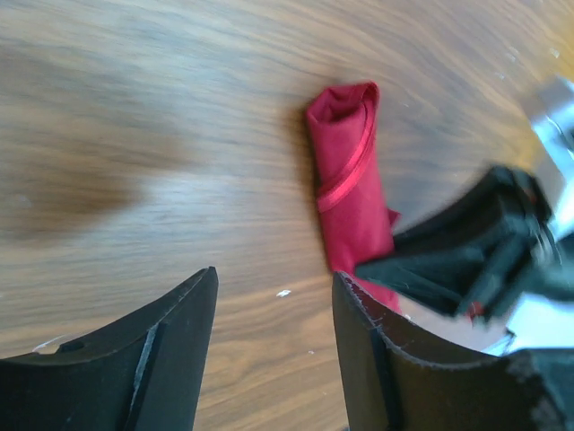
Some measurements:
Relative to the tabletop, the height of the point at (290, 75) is 0.000 m.
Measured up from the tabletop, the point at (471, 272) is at 0.090 m.
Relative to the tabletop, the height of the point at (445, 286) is 0.077 m.
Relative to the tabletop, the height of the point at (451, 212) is 0.061 m.
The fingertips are 0.071 m off the tabletop.
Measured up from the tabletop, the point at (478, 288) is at 0.098 m.
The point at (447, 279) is 0.077 m above the tabletop.
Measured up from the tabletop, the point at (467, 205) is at 0.070 m.
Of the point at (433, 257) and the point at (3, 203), the point at (3, 203) is lower.
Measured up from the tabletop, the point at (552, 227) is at 0.120 m.
